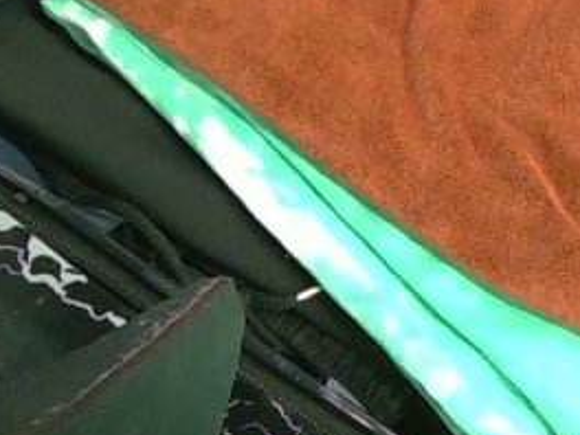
does the spot at pixel (495, 31) sit further than 540 millimetres away from the lens
Options: Yes | No
No

the depth at the spot at pixel (172, 236)?
Options: 166 millimetres | 298 millimetres
298 millimetres

Distance from camera to the spot at pixel (414, 23): does it exceed 700 millimetres?
Options: Yes | No
No

